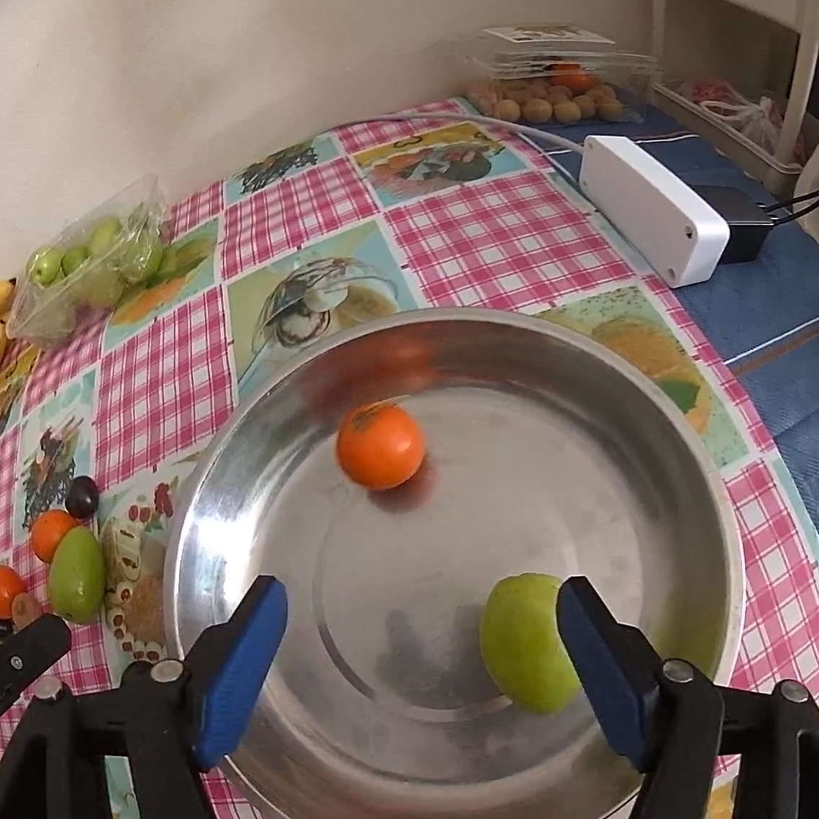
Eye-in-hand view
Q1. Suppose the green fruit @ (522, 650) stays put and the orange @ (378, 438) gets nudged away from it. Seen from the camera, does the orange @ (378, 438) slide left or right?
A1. Left.

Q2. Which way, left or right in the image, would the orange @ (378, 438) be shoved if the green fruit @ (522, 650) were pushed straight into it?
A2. Left.

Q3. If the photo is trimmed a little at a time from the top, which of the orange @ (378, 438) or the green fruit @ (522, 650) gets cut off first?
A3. The orange.

